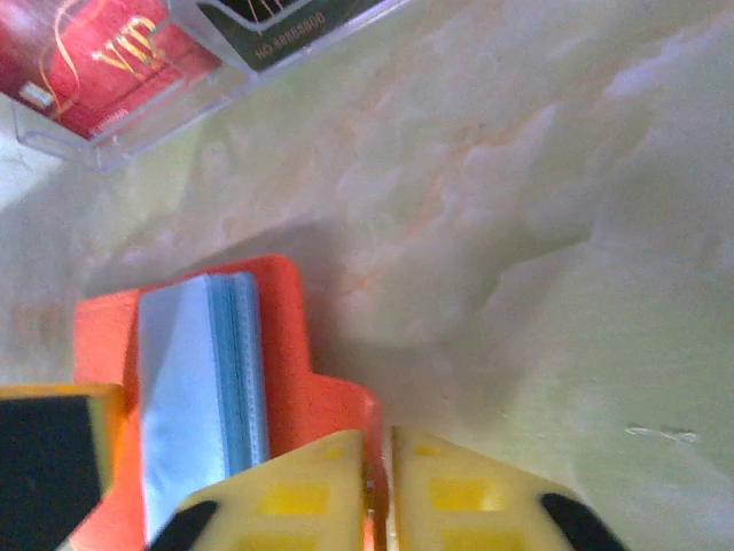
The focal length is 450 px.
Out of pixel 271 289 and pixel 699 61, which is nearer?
pixel 699 61

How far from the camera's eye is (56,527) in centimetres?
12.6

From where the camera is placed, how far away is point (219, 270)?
145 millimetres

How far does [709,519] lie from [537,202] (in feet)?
0.209

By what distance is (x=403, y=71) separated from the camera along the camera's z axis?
11.2cm

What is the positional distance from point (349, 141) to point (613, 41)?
0.064 meters

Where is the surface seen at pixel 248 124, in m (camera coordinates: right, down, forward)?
(-0.039, -0.049, 0.143)

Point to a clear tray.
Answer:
[171, 115]

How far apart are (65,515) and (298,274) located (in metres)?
0.097

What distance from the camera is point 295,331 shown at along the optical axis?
12.2cm

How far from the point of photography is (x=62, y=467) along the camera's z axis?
12.8cm

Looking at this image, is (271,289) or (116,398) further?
(116,398)

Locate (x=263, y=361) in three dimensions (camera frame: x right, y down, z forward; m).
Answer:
(-0.030, 0.024, 0.125)

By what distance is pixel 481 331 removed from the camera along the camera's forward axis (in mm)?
99

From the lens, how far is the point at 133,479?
0.156 meters

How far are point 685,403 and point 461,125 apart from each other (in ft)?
0.234

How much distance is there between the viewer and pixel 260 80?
0.139 metres

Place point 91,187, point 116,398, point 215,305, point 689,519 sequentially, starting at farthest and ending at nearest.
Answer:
point 91,187 → point 116,398 → point 215,305 → point 689,519
